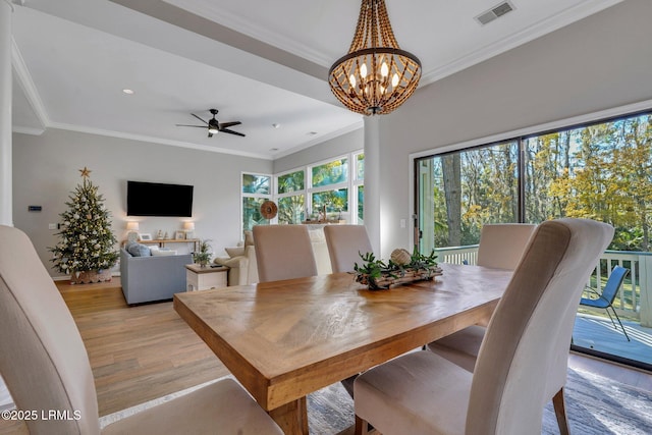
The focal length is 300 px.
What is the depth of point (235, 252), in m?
4.203
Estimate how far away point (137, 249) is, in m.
4.299
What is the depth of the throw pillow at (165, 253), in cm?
441.8
